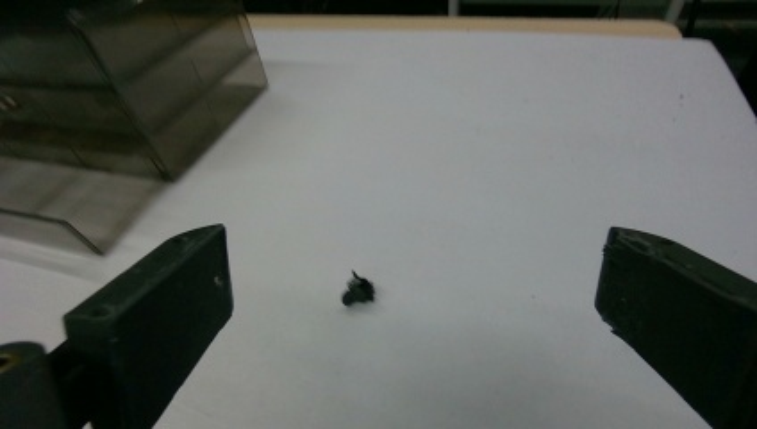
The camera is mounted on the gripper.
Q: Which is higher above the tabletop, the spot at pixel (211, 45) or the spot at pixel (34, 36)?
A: spot at pixel (34, 36)
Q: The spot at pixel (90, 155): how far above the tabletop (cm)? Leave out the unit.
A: 1.5
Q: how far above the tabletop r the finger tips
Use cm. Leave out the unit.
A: 7.3
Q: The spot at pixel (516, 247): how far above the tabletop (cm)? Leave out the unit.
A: 0.0
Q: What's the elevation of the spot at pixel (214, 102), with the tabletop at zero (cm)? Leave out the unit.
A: 2.5
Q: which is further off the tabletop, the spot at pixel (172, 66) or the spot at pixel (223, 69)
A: spot at pixel (172, 66)
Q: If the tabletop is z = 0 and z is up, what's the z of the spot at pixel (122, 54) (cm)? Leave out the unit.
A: 8.3
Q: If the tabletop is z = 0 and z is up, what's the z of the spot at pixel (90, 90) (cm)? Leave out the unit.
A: 6.7
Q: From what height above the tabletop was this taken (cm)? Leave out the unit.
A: 15.9
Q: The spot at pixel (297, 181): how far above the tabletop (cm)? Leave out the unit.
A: 0.0
